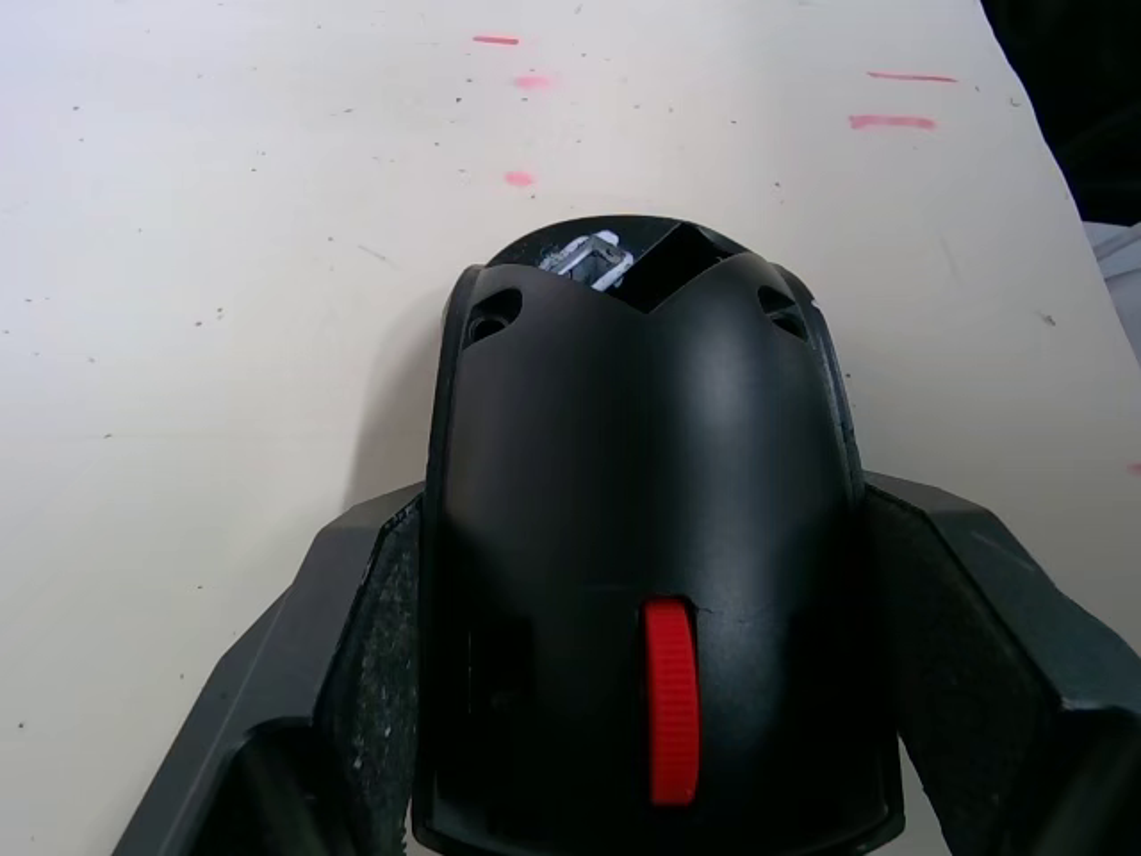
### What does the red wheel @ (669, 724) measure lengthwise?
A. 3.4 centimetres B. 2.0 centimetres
B

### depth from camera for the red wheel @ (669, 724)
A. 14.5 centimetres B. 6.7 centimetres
B

